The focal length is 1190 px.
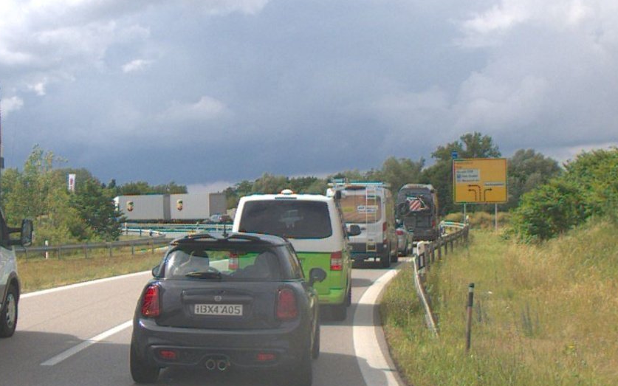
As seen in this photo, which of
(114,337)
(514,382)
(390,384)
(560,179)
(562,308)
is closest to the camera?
(514,382)

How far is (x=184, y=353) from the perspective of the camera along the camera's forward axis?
35.8ft

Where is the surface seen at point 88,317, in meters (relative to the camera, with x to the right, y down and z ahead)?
(-3.52, 1.90, 18.79)

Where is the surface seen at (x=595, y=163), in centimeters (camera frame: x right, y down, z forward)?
(1497, -147, 6503)

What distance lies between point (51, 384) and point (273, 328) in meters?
2.19

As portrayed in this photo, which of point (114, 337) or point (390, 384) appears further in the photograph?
point (114, 337)

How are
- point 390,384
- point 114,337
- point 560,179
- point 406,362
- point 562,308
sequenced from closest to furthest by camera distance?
point 390,384, point 406,362, point 114,337, point 562,308, point 560,179

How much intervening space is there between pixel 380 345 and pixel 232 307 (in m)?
4.63

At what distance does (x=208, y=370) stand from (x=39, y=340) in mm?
3702

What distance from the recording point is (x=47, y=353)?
13.9 metres

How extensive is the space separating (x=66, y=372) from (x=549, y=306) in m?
11.3

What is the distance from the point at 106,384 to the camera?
1113cm

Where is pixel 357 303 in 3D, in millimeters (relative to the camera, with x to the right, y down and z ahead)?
(898, 1968, 22381)

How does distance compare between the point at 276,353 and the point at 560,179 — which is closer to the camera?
the point at 276,353

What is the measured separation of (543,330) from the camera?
1765 centimetres

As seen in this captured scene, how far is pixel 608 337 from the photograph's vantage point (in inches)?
627

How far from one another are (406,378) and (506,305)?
990 centimetres

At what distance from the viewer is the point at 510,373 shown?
11346 mm

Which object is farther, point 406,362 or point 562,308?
point 562,308

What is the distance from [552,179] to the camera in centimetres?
6995

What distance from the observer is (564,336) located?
56.9 ft

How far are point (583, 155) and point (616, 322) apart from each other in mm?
60282

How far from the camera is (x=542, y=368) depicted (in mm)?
12646
